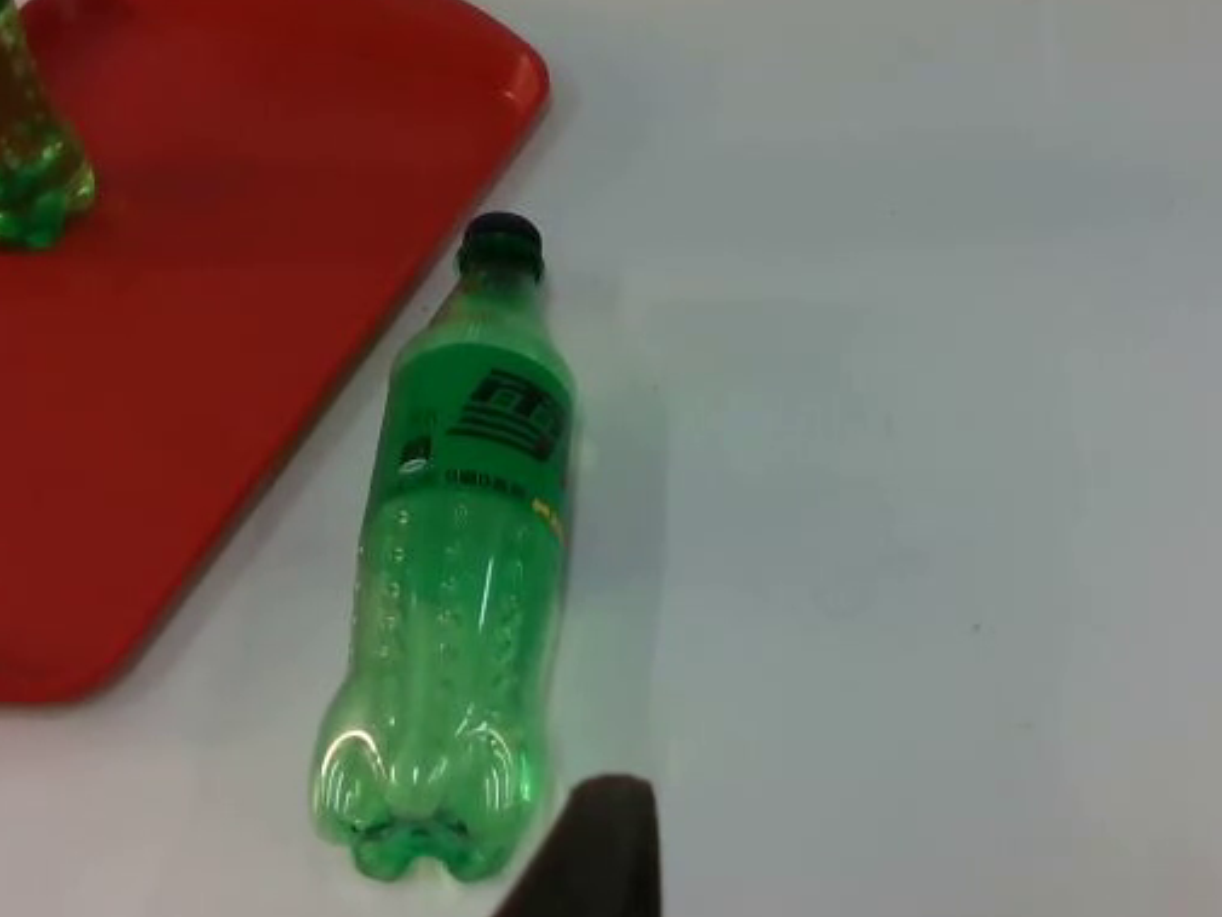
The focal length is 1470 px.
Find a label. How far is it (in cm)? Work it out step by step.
Location: (477, 419)
Opposite edges: (386, 422), (566, 448)
Span in the image = √((566 − 386)² + (448 − 422)²) = 182 px
True span ≈ 5.6 cm
Depth = focal length × true span / span in the image = 1470 × 5.6 / 182 = 45.2 cm
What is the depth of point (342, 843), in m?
0.409
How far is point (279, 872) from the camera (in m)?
0.420
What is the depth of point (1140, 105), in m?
0.627
